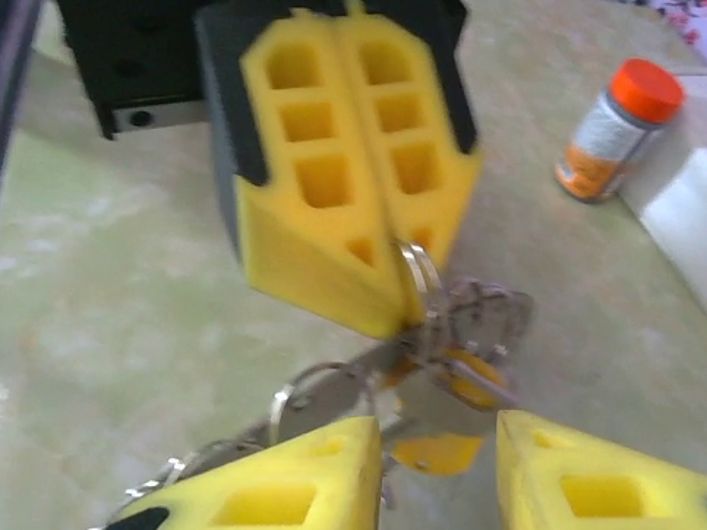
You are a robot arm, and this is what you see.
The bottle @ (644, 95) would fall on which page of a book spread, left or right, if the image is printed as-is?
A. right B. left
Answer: A. right
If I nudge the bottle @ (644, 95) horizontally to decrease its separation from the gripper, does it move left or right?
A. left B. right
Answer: A. left
